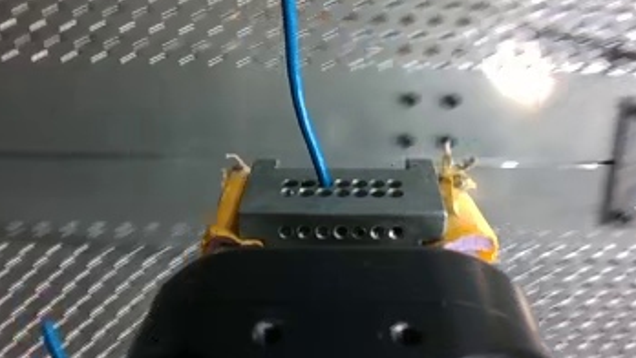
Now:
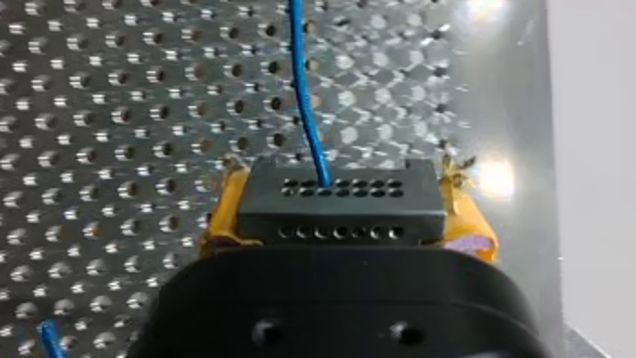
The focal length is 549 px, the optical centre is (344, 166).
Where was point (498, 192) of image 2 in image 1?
out of view
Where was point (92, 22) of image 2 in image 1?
out of view
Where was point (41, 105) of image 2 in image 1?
out of view
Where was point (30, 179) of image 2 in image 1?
out of view
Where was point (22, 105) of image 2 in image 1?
out of view
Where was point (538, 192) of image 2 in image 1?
out of view
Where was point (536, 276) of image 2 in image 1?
out of view
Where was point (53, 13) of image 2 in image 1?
out of view
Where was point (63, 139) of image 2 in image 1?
out of view
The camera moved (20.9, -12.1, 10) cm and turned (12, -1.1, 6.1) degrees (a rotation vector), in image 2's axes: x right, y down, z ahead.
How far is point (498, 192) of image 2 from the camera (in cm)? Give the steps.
Same point in image 1: out of view, so can't triangulate
Depth by eye: about 31.7 cm
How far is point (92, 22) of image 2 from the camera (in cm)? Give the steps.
Same point in image 1: out of view, so can't triangulate
Depth by eye: about 30.4 cm
